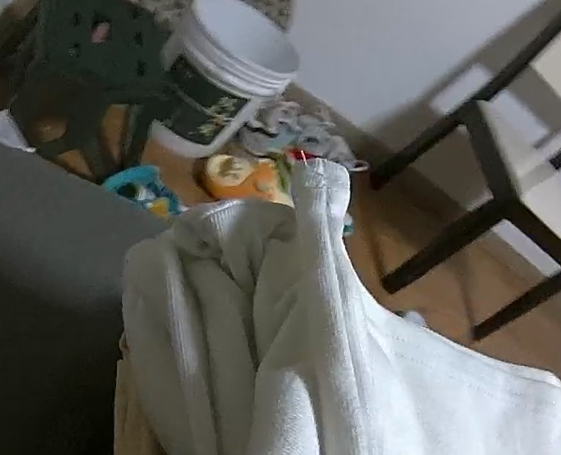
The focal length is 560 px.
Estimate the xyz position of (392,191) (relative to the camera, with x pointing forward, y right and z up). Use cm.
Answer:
(163.3, 32.7, 11.3)

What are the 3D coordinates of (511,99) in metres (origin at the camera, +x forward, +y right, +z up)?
(1.405, 0.609, 0.369)

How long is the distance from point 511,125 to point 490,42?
0.24 meters

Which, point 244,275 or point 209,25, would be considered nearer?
point 244,275

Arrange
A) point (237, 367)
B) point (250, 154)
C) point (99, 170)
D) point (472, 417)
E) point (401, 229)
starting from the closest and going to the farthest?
point (237, 367), point (472, 417), point (99, 170), point (250, 154), point (401, 229)

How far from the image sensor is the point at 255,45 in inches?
42.98

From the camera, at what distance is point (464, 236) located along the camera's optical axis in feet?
3.90

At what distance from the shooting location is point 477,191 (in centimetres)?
167.0

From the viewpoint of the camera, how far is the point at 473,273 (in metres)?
1.70

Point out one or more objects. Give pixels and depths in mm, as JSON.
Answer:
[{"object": "white cotton T-shirt", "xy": [296, 426], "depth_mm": 88}, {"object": "dark label", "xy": [201, 104], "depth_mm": 996}]

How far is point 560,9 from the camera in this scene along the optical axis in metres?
1.25

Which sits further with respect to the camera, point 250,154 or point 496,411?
point 250,154

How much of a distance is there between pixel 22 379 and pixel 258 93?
0.91 m

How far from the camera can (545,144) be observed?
1501 millimetres

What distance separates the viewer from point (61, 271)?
0.20 meters

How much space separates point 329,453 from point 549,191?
1.37 meters

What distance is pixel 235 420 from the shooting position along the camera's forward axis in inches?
3.88

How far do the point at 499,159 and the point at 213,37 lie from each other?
0.66 meters
